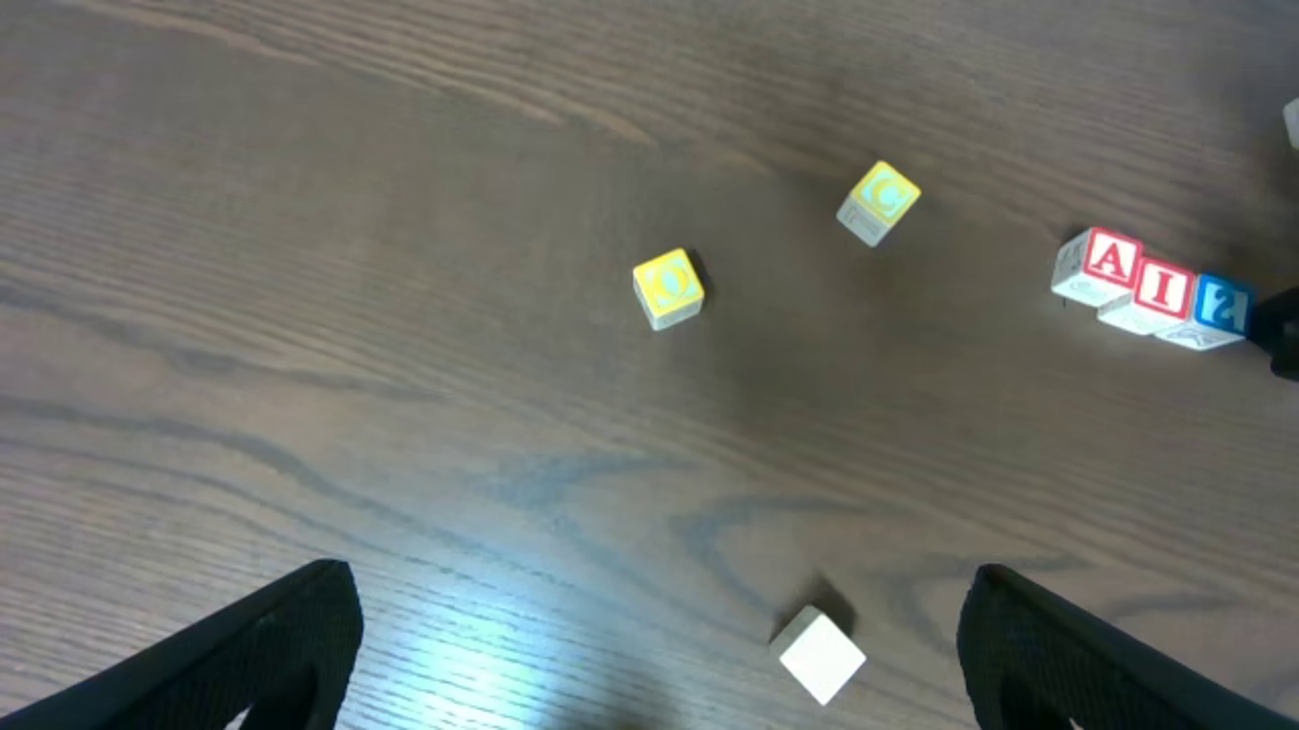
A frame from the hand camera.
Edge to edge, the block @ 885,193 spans 40mm.
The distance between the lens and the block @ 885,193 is 362mm.
